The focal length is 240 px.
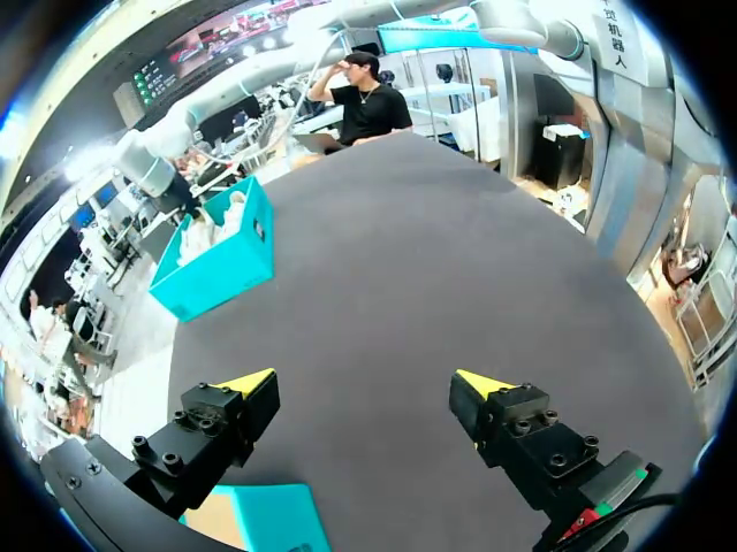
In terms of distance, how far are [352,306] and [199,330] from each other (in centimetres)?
38.2

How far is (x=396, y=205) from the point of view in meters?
0.563

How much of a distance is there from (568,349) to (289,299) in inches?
19.25

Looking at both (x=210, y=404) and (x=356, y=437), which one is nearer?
(x=210, y=404)

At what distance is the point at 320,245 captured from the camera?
537 millimetres

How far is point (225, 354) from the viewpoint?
0.406 metres

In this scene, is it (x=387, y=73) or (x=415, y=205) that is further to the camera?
(x=387, y=73)

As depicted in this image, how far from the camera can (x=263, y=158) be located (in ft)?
7.304

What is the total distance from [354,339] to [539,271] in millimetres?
336

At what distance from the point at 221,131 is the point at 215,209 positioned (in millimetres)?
5157

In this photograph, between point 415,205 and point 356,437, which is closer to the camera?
point 356,437

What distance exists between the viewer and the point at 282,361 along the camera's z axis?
0.369 m

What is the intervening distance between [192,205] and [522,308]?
81.2cm

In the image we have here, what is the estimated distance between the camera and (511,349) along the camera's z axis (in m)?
0.286

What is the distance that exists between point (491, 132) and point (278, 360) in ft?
6.982

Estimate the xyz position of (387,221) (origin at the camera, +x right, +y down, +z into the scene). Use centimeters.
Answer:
(4.7, -13.5, 53.0)

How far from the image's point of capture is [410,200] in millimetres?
564

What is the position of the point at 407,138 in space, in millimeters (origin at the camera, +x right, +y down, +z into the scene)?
(169, -594, 876)

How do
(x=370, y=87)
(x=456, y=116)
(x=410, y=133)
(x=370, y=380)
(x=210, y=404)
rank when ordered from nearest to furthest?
(x=210, y=404), (x=370, y=380), (x=410, y=133), (x=370, y=87), (x=456, y=116)

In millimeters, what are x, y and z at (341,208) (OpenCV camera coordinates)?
(-65, -191, 616)

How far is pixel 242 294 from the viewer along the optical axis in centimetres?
50.2

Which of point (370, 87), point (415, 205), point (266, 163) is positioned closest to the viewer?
point (415, 205)

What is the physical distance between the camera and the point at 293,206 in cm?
70.8
